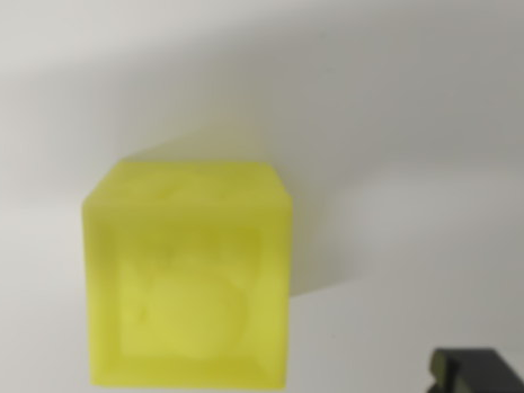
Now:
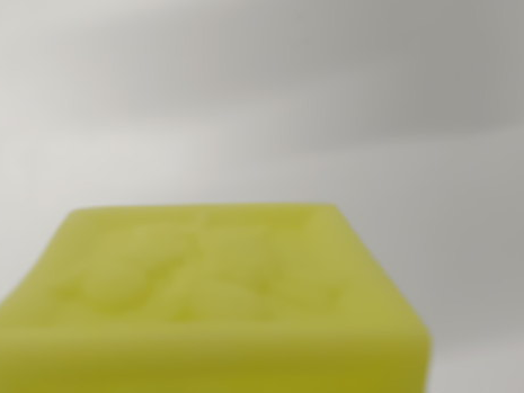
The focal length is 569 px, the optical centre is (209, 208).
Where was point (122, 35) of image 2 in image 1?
[70, 57]
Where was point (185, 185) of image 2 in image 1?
hidden
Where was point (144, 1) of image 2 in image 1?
[102, 10]
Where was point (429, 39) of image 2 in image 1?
[506, 73]
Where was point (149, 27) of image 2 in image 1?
[108, 47]
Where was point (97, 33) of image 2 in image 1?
[34, 53]
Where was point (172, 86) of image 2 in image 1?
[142, 129]
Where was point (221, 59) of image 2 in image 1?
[210, 93]
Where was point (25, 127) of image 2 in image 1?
out of view
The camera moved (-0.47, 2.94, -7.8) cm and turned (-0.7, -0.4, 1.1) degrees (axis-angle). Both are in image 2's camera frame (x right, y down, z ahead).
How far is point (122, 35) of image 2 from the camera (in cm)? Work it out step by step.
Same point in image 1: (70, 57)
Lens distortion: small
With the camera's turn undone = (70, 57) rotated by (0.7, 0.4, -1.1) degrees = (71, 52)
Parallax in x = 71 − 122 = -51 px
Pixels from centre = 71 − 209 = -138 px
Depth = (focal length × move right − pixels from centre × move ahead) / parallax = (569 × (-0.47) − (-138) × (-7.8)) / (-51) = (-267.43 − 1076.4) / (-51) = -1343.83 / (-51) = 26.3 cm
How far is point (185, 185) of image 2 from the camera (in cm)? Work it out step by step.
Same point in image 1: hidden, so can't triangulate
Depth by eye ≈ 28.3 cm
